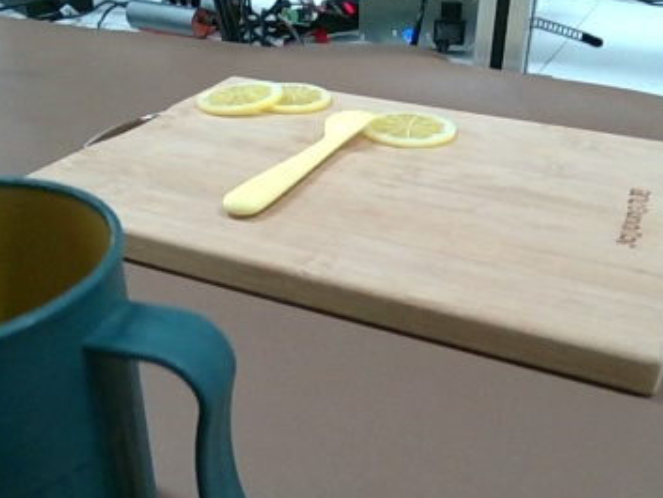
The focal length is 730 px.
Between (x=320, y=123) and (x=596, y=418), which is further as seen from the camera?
(x=320, y=123)

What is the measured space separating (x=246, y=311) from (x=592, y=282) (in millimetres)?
146

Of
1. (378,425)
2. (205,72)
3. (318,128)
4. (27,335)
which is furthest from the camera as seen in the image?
(205,72)

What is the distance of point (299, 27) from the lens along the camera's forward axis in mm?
771

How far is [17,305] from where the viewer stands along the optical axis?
0.208 meters

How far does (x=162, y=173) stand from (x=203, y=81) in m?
0.232

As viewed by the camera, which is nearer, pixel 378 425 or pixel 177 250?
pixel 378 425

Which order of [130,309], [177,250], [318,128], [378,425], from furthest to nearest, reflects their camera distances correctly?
[318,128] → [177,250] → [378,425] → [130,309]

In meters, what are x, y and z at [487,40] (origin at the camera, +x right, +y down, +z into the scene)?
(0.122, -0.162, 0.579)

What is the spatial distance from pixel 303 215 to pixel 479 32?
0.300 meters

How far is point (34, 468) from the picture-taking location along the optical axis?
0.150m

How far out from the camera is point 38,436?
14.7 cm

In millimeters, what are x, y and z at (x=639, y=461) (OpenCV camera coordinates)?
(102, 70, 233)

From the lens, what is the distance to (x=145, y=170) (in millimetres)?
406

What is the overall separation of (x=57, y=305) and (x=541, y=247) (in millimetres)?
239

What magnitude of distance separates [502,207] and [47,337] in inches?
10.56

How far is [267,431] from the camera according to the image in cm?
24.6

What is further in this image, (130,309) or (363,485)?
(363,485)

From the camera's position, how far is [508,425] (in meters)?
0.249

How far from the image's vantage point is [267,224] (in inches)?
13.71

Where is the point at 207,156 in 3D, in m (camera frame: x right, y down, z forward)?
(-0.071, -0.052, 0.423)

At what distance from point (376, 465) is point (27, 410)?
0.403 ft

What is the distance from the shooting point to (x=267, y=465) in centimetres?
23.3
